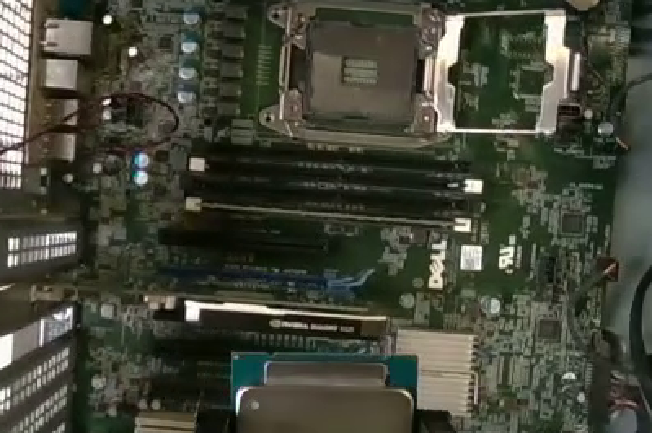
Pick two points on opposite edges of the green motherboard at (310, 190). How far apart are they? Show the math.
Real size ≈ 29.0 cm
Endpoints: (77, 183), (611, 200)
Size in pixels = sqrt((611 - 77)^2 + (200 - 183)^2) = 534 px
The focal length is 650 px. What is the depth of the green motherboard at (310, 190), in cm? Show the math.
Depth = focal length * real size / size in pixels = 650 * 29.0 / 534 = 35.3 cm
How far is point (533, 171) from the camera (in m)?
0.35
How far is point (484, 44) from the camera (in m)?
0.34
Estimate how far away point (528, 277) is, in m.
0.35
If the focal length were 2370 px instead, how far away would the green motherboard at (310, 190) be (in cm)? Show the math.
Depth = focal length * real size / size in pixels = 2370 * 29.0 / 534 = 128.7 cm
